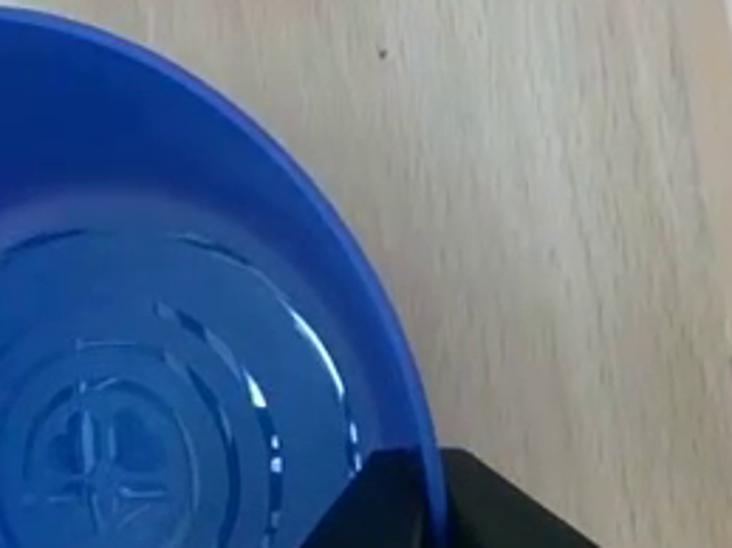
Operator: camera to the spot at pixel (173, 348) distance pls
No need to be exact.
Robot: 15 centimeters.
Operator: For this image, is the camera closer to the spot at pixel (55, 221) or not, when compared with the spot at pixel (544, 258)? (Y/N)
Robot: Y.
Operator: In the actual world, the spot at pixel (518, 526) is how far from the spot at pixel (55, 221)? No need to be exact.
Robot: 10 centimeters.
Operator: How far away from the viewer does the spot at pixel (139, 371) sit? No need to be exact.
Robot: 15 centimeters.
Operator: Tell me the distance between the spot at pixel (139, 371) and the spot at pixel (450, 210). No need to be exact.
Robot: 16 centimeters.
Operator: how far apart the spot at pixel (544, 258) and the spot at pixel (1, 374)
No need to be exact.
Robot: 18 centimeters.
